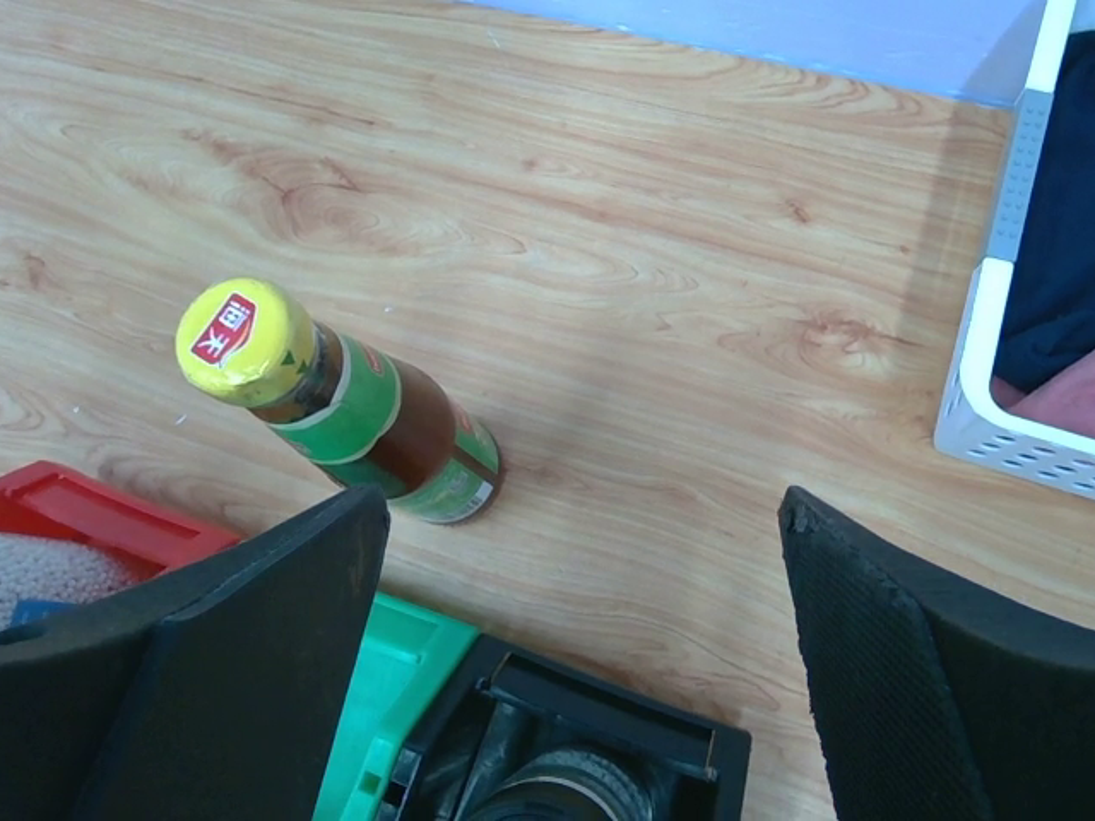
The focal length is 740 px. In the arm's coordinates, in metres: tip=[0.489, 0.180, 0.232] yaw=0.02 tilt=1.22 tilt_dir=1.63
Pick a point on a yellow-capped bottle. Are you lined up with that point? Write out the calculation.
Yellow-capped bottle: pixel (346, 402)
Where the gripper would land if it went straight down: (637, 597)
Offset right in the picture: about -0.076 m
Offset up in the picture: about 0.042 m
Picture right, in the arm's axes = (cos(yaw), sin(yaw)) = (cos(0.02), sin(0.02)) = (1.000, 0.020)
Picture up, in the arm's axes = (-sin(yaw), cos(yaw)) = (-0.020, 1.000)
Move = offset right * picture right + offset up * picture up = -0.076 * (1.000, 0.020) + 0.042 * (-0.020, 1.000) = (-0.077, 0.040) m
Target = tip + move = (0.489, 0.180) + (-0.077, 0.040) = (0.412, 0.220) m
Length of the move = sqrt((-0.077)^2 + 0.040^2) = 0.087 m
Lined up (within 0.02 m)? 0.087 >= 0.02, so no
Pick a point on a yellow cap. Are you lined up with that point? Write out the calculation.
Yellow cap: pixel (245, 329)
Where the gripper would land if it went straight down: (637, 597)
Offset right in the picture: about -0.086 m
Offset up in the picture: about 0.048 m
Picture right, in the arm's axes = (cos(yaw), sin(yaw)) = (cos(0.02), sin(0.02)) = (1.000, 0.020)
Picture up, in the arm's axes = (-sin(yaw), cos(yaw)) = (-0.020, 1.000)
Move = offset right * picture right + offset up * picture up = -0.086 * (1.000, 0.020) + 0.048 * (-0.020, 1.000) = (-0.087, 0.046) m
Target = tip + move = (0.489, 0.180) + (-0.087, 0.046) = (0.402, 0.226) m
Length of the move = sqrt((-0.087)^2 + 0.046^2) = 0.098 m
Lined up (within 0.02 m)? 0.098 >= 0.02, so no
